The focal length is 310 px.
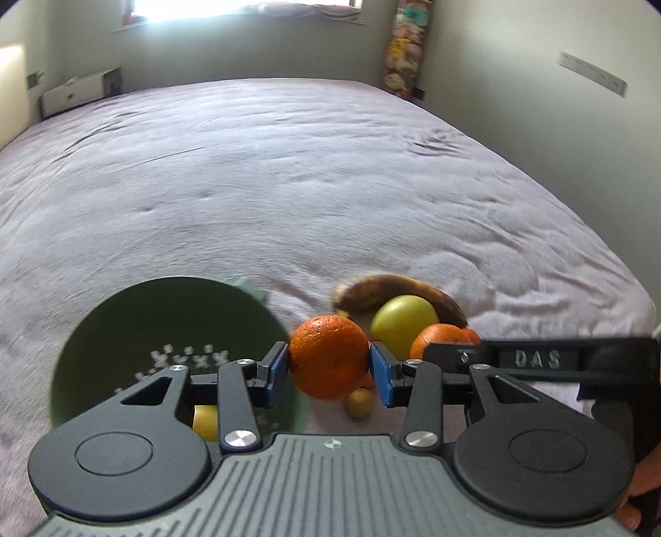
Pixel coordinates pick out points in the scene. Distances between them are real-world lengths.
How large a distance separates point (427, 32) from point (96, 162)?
2.50m

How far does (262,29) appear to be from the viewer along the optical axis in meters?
1.60

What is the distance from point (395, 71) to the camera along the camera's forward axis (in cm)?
205.6

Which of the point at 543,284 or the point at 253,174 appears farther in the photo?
the point at 253,174

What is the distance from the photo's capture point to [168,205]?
17.41 inches

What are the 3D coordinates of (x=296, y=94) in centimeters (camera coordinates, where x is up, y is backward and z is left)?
(69.7, -103.5, 13.7)

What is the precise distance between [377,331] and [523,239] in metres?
0.40

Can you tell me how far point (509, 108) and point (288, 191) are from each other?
1.77 m

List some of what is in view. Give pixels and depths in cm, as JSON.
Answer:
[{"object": "bedspread", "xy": [289, 186], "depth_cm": 51.0}, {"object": "bowl", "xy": [136, 314], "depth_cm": 23.1}, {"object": "orange", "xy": [329, 357], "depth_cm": 14.1}]

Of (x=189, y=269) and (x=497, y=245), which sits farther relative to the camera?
(x=497, y=245)

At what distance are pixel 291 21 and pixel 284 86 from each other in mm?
1096

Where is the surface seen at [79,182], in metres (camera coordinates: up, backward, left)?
(0.205, -0.478, 0.552)

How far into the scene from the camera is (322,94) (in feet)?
3.54

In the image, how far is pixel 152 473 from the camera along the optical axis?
0.144 feet

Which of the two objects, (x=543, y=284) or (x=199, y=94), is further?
(x=199, y=94)

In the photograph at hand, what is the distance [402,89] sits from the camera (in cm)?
213.6

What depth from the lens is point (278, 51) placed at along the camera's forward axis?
176.2cm

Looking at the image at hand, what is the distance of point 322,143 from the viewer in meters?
0.67
